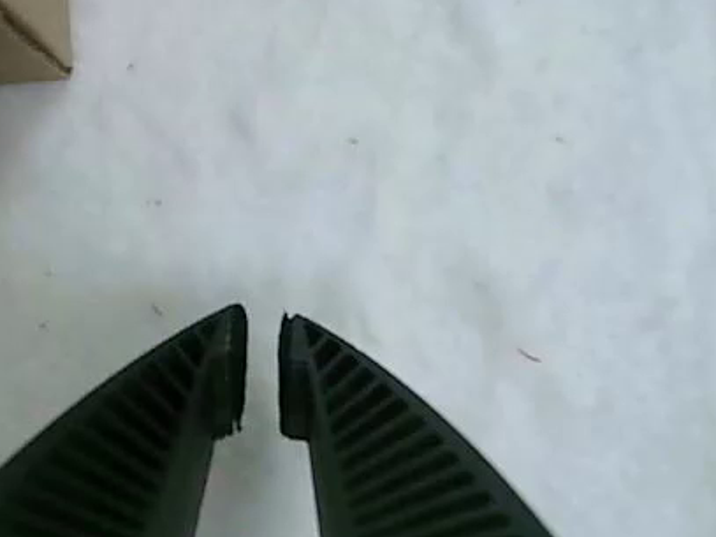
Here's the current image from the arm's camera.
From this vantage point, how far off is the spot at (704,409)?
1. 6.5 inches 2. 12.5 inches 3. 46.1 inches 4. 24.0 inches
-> 1.
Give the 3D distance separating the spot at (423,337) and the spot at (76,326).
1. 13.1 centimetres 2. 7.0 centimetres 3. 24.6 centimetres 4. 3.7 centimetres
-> 2.
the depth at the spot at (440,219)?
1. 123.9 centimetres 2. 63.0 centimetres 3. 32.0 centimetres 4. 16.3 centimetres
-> 4.
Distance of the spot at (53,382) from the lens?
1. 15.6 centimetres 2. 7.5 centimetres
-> 1.
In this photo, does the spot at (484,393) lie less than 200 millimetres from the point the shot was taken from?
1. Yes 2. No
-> 1.
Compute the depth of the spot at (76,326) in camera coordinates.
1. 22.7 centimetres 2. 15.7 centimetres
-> 2.
